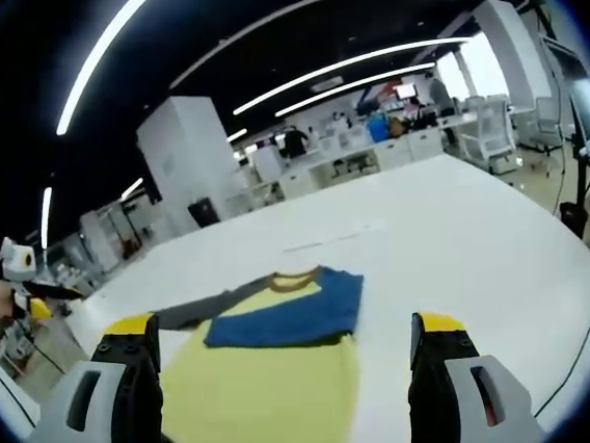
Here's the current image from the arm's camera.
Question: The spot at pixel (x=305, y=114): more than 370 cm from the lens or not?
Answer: Yep.

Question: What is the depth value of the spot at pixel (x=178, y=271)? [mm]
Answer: I'd say 863 mm.

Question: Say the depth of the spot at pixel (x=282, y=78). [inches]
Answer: Roughly 164.9 in from the viewpoint.

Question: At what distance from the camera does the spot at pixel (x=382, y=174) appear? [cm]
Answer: The camera is 100.0 cm from the spot at pixel (x=382, y=174).

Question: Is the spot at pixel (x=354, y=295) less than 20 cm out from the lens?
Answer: Nope.

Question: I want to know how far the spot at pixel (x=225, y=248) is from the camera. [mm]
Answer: It's roughly 910 mm from the lens.

